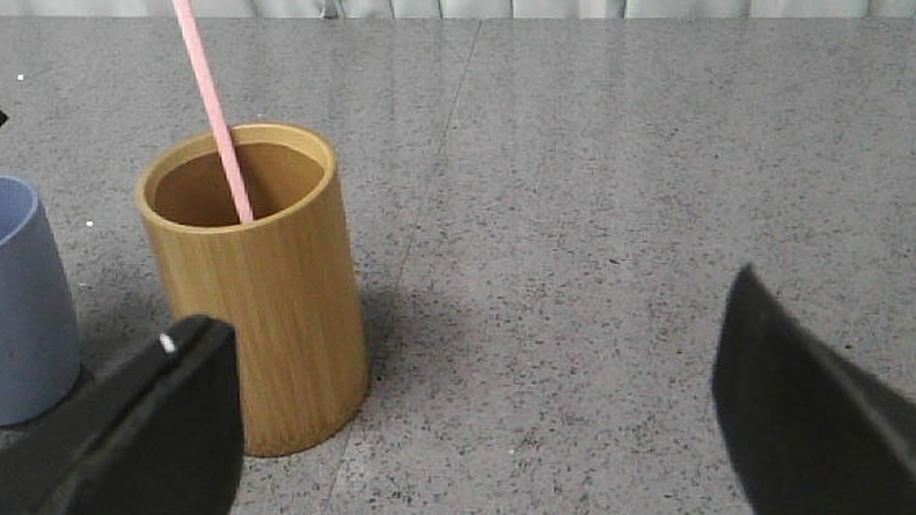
(1) Right or left: which way would the bamboo holder located at (274, 276) need to move to be horizontally centred in the frame?
Solution: right
(2) Do the jaws appear to the left of the smooth periwinkle-blue cup? Return a boolean.
Solution: false
